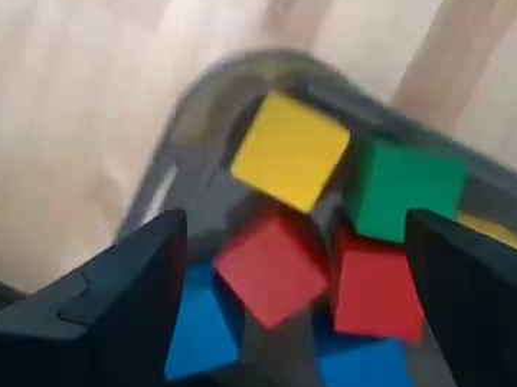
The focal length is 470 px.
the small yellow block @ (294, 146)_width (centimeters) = 2.9
